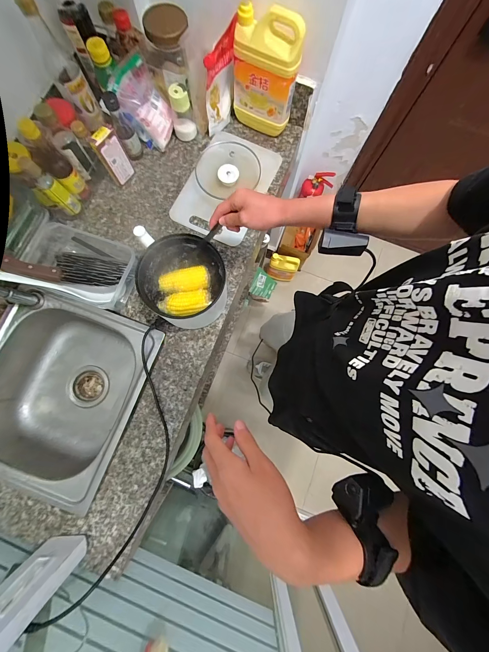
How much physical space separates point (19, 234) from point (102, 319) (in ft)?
0.737

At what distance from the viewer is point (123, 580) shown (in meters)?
0.544

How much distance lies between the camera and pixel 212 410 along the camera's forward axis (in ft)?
4.856

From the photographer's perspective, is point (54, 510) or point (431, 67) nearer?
point (54, 510)

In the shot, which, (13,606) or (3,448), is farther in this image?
(3,448)

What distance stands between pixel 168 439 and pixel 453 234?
614 mm

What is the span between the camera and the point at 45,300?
587mm

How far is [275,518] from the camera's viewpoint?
8.84 inches

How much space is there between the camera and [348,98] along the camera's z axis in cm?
98.8

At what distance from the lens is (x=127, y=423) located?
1.796 ft

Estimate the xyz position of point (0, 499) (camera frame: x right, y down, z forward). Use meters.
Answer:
(-0.501, 0.356, 0.517)

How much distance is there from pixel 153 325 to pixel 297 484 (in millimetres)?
1266

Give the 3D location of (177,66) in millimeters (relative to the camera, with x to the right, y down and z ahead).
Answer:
(-154, -595, 578)

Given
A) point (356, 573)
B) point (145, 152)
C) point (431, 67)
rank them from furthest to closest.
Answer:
point (431, 67)
point (145, 152)
point (356, 573)

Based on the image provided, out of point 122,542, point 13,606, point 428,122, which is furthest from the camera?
point 428,122

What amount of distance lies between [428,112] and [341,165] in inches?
13.73

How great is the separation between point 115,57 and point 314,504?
1.631m

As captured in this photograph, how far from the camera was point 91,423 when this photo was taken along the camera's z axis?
67.5cm

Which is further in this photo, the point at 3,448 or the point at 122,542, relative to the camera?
the point at 3,448

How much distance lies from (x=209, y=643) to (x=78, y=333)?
744 millimetres

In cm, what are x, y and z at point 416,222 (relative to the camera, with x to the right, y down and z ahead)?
(23.2, -13.9, 33.9)

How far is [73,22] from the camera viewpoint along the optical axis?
526mm

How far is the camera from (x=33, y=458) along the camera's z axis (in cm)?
58.6
